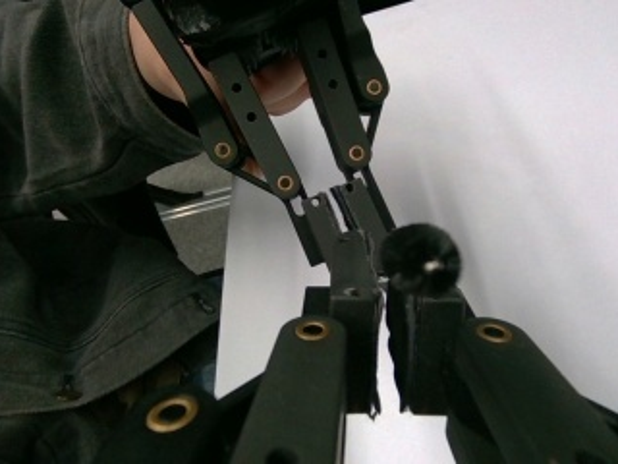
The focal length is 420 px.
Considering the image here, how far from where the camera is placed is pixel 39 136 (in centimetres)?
28.1

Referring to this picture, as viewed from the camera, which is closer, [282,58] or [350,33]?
[350,33]

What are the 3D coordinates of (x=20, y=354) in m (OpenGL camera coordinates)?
(-0.197, -0.084, -0.299)

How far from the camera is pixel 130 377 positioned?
30.6 cm

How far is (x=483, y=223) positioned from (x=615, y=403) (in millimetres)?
112

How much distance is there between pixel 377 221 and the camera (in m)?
0.148

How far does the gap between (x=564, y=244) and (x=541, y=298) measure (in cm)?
3.7

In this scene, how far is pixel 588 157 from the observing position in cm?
25.0

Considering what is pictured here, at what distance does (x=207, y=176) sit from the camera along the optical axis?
4.325ft

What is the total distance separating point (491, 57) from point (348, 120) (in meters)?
0.267

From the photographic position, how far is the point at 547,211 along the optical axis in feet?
0.776

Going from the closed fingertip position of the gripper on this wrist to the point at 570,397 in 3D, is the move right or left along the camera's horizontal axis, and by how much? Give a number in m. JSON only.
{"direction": "right", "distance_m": 0.018}

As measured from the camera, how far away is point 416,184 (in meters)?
0.282

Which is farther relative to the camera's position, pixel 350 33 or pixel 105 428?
pixel 105 428

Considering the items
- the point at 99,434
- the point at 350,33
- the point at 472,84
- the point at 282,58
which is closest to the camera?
the point at 350,33

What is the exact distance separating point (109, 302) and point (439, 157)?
11.57 inches

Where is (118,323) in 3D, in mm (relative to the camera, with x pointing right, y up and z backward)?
(-152, -74, -347)

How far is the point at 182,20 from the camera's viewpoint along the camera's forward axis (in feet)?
0.454

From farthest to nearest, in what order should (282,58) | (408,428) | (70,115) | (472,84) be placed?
(472,84)
(70,115)
(408,428)
(282,58)

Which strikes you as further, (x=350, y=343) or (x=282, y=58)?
(x=282, y=58)

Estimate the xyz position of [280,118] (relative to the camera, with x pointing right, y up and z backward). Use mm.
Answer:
(-25, 102, -381)

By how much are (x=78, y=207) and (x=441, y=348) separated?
1.408 feet

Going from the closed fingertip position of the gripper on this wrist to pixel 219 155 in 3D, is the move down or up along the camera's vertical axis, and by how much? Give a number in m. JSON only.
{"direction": "up", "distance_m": 0.034}

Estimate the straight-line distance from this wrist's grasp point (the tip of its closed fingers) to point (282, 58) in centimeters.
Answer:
9.9

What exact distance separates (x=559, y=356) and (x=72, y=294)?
14.80 inches

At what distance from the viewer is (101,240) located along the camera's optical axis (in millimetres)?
413

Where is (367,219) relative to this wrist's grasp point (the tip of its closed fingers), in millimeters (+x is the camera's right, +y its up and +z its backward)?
(5, 11, -38)
